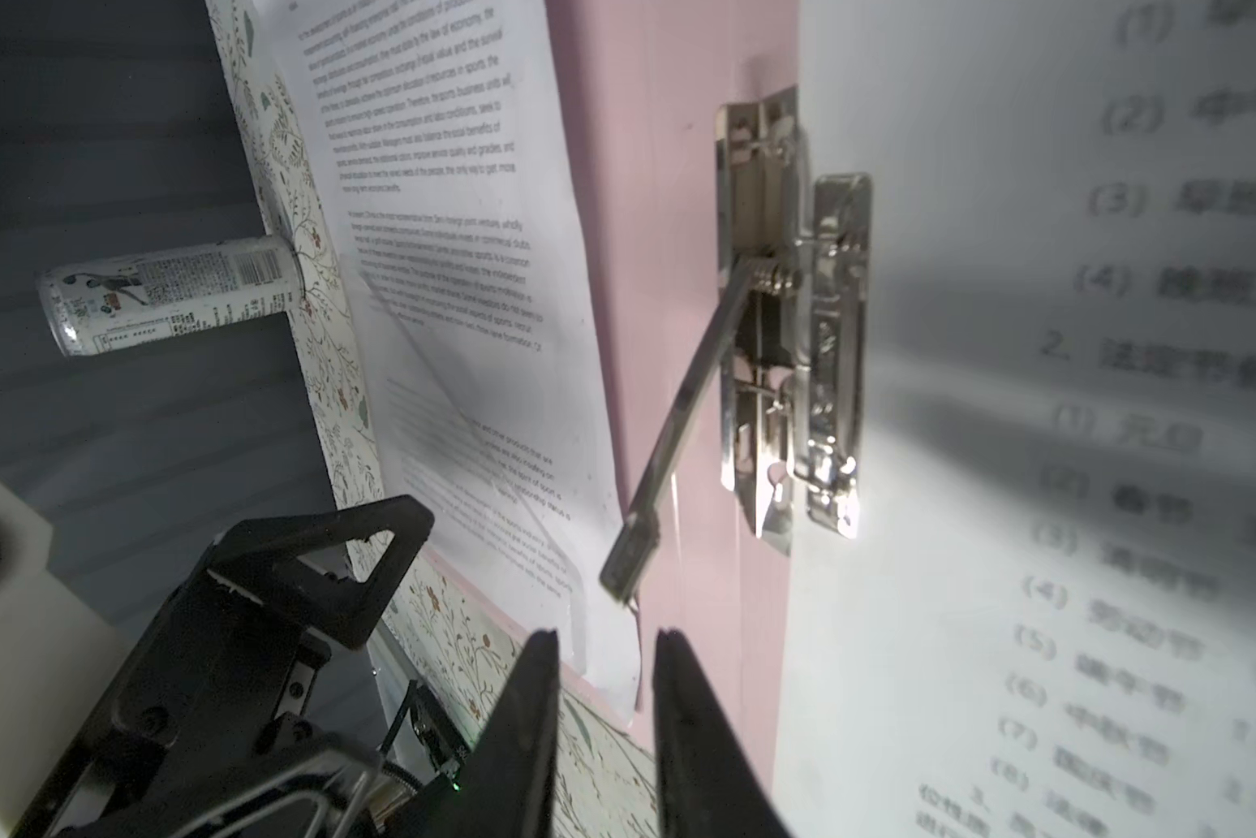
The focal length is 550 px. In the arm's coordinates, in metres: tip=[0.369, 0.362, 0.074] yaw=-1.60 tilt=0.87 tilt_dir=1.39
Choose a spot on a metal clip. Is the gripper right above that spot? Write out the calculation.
Metal clip: pixel (793, 313)
Spot straight below the gripper: (776, 523)
Error right in the image ~ 0.000 m
Error up in the image ~ 0.049 m
Image right, in the arm's axes = (cos(yaw), sin(yaw)) = (cos(-1.60), sin(-1.60)) = (-0.029, -1.000)
Image up, in the arm's axes = (-sin(yaw), cos(yaw)) = (1.000, -0.029)
Move = error right * image right + error up * image up = 0.000 * (-0.029, -1.000) + 0.049 * (1.000, -0.029) = (0.049, -0.001) m
New position = tip + move = (0.369, 0.362) + (0.049, -0.001) = (0.418, 0.361) m
Distance to move = sqrt(0.049**2 + (-0.001)**2) = 0.049 m
Lined up (within 0.02 m)? 0.049 >= 0.02, so no
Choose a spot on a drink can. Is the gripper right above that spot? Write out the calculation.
Drink can: pixel (178, 296)
Spot straight below the gripper: (776, 523)
Error right in the image ~ -0.418 m
Error up in the image ~ -0.017 m (as if seen from straight overhead; perspective puts the point's pixel above the landing spot)
Image right, in the arm's axes = (cos(yaw), sin(yaw)) = (cos(-1.60), sin(-1.60)) = (-0.029, -1.000)
Image up, in the arm's axes = (-sin(yaw), cos(yaw)) = (1.000, -0.029)
Move = error right * image right + error up * image up = -0.418 * (-0.029, -1.000) + (-0.017) * (1.000, -0.029) = (-0.005, 0.418) m
New position = tip + move = (0.369, 0.362) + (-0.005, 0.418) = (0.364, 0.780) m
Distance to move = sqrt((-0.005)**2 + 0.418**2) = 0.418 m
Lined up (within 0.02 m)? 0.418 >= 0.02, so no
